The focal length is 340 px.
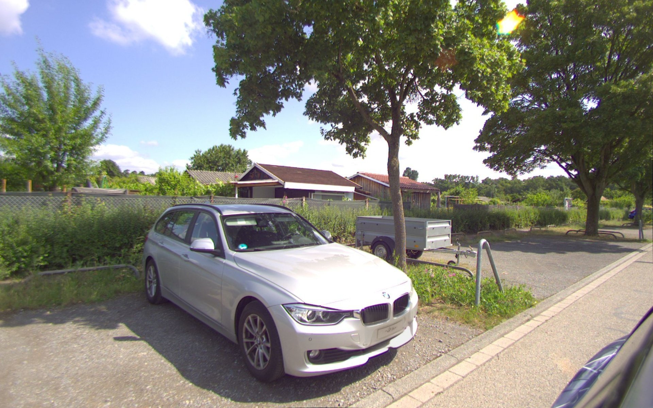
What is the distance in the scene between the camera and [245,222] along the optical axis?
4.10 metres

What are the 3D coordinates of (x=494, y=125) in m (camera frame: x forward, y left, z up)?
(15.65, -7.96, 3.34)

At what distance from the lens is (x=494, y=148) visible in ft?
57.9

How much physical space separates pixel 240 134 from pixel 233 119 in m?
0.25

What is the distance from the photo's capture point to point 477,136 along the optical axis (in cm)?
1838

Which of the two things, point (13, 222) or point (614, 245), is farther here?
point (614, 245)

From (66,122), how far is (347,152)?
26.8ft

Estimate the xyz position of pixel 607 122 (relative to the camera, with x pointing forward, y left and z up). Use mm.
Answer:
(11480, -9705, 2523)

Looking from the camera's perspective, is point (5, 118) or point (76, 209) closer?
point (76, 209)

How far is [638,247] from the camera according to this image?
1186 cm

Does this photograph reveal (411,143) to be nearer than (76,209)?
No

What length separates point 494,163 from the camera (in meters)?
18.2

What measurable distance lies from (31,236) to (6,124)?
4.44m

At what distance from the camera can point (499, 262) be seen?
27.4 feet

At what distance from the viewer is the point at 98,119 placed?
35.5 ft

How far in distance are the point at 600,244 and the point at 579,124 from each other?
14.1 feet

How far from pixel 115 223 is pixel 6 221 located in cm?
172

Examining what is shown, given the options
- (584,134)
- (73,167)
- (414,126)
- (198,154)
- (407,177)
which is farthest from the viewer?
(198,154)

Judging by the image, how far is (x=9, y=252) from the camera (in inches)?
239

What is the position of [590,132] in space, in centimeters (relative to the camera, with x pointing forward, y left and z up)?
(1182, -941, 229)

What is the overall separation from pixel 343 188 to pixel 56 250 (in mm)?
10641

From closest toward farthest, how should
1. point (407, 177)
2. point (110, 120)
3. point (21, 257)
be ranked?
point (21, 257)
point (110, 120)
point (407, 177)

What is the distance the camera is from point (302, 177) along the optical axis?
14.5 meters
